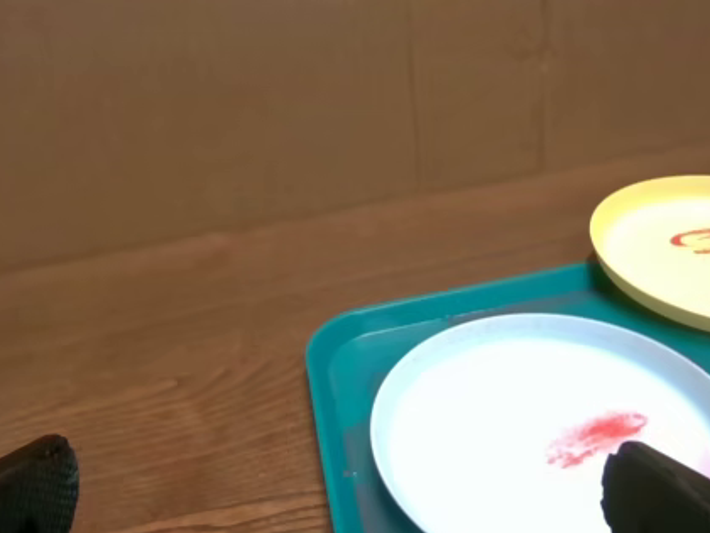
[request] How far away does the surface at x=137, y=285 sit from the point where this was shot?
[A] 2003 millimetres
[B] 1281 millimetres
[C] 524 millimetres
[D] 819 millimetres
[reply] [C]
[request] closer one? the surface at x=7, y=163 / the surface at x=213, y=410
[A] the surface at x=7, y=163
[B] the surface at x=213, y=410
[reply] [B]
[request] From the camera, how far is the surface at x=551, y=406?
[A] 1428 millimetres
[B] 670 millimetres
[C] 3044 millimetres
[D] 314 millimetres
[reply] [D]
